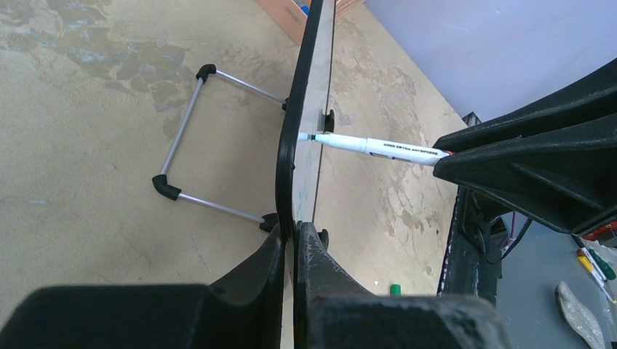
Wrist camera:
> how far away is pixel <498, 134> from the camera in this shot
Report lengths in inches.
Looks like 6.7 in.
> What distance separates pixel <391, 68> from the camera? Report lengths in inches.
Estimated at 24.4 in.
> i need the depth for pixel <187, 236>
Report lengths in inches.
Somewhere near 10.2 in.
> How long would a straight line from pixel <498, 134> to pixel <364, 15> be? Report lengths in inches.
approx 22.8 in
> In this image, is pixel <162, 38> over 8 in away from the camera? Write 1 for yes and 0 for no.
1
> Pixel <364, 15> — depth? Report lengths in inches.
Roughly 25.7 in.
> Report the depth difference of pixel <482, 294> with respect to pixel <43, 155>. Report lengths in inches.
Pixel <482, 294> is 9.4 in farther back.
